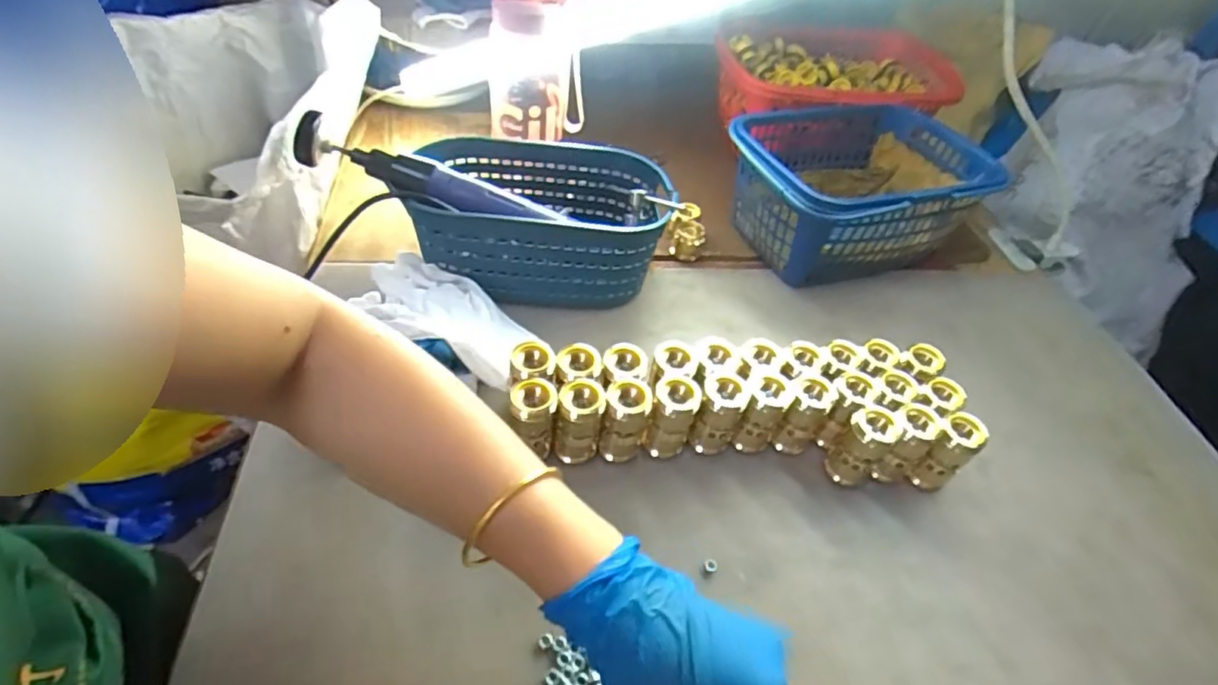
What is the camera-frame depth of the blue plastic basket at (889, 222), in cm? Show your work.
Edge pixels: (732, 202), (1010, 179)
True size across the view ≈ 29.5 cm
Size in the image = √((1010 - 732)² + (202 - 179)²) = 279 px
Focal length ≈ 600 px
Depth = focal length · true size / size in the image = 600 · 29.5 / 279 = 63.4 cm
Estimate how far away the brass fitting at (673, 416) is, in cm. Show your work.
Edge pixels: (681, 375), (665, 458)
True size across the view ≈ 6.2 cm
Size in the image = √((681 - 665)² + (458 - 375)²) = 85 px
Depth = focal length · true size / size in the image = 600 · 6.2 / 85 = 43.8 cm
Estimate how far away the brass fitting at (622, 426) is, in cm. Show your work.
Edge pixels: (632, 378), (619, 462)
True size across the view ≈ 6.1 cm
Size in the image = √((632 - 619)² + (462 - 378)²) = 85 px
Depth = focal length · true size / size in the image = 600 · 6.1 / 85 = 43.1 cm
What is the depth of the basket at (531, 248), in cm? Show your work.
Edge pixels: (401, 202), (666, 225)
True size across the view ≈ 24.9 cm
Size in the image = √((666 - 401)² + (225 - 202)²) = 266 px
Depth = focal length · true size / size in the image = 600 · 24.9 / 266 = 56.2 cm
